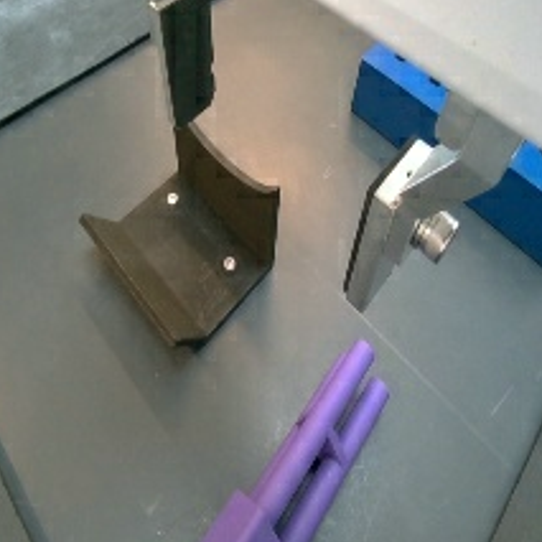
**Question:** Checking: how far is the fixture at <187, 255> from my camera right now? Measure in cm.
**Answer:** 33.5 cm

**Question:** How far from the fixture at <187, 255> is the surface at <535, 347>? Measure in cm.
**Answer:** 28.9 cm

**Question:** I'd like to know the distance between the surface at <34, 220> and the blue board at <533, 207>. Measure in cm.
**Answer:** 43.9 cm

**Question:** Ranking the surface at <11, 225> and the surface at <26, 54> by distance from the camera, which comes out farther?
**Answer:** The surface at <26, 54>

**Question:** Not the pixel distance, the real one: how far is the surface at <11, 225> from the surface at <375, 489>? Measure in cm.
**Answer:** 34.5 cm

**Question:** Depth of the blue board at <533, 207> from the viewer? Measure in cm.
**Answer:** 34.5 cm

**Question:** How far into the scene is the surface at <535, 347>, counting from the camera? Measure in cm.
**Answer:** 32.8 cm

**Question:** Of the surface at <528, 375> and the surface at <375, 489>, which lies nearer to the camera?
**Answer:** The surface at <375, 489>

